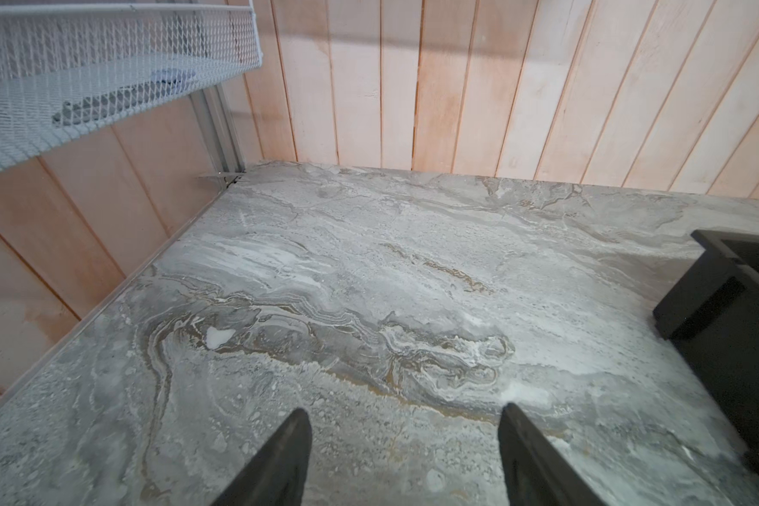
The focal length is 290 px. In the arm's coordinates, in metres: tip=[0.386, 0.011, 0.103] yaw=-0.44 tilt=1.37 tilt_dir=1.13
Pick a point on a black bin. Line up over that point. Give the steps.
Black bin: pixel (740, 315)
Where the gripper would land: below the image
Error right in the image ≈ 0.226 m
Error up in the image ≈ 0.082 m
Image right, in the arm's axes = (cos(yaw), sin(yaw)) = (cos(-0.44), sin(-0.44)) = (0.905, -0.426)
Image up, in the arm's axes = (-sin(yaw), cos(yaw)) = (0.426, 0.905)
Move = error right × image right + error up × image up = 0.226 × (0.905, -0.426) + 0.082 × (0.426, 0.905) = (0.239, -0.022) m
New position = tip + move = (0.386, 0.011) + (0.239, -0.022) = (0.625, -0.011) m
Distance to move = √(0.239² + (-0.022)²) = 0.240 m
Lined up already (within 0.02 m)? 0.240 ≥ 0.02, so no
